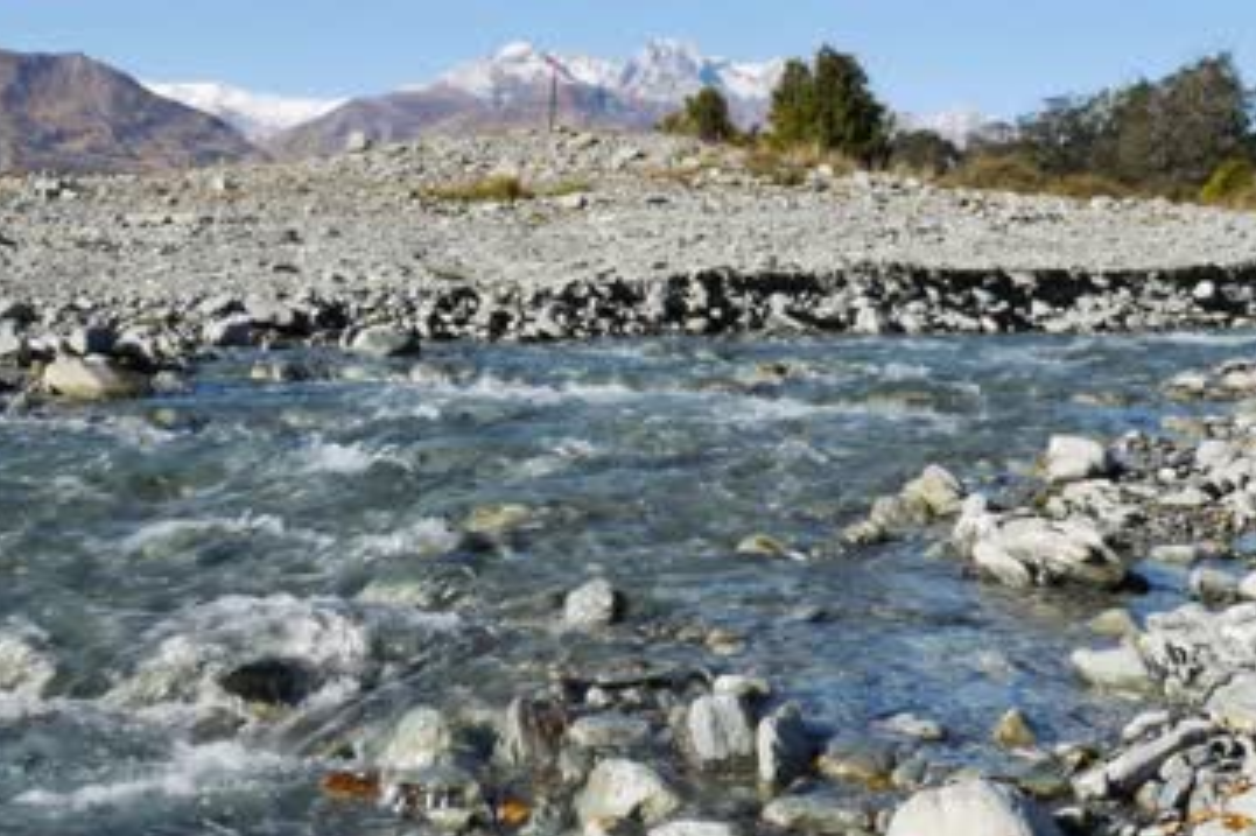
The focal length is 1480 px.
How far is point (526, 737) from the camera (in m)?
5.830
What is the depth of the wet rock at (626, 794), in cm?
525.4
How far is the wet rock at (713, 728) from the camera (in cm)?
571.5
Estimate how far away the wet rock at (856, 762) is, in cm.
562.5
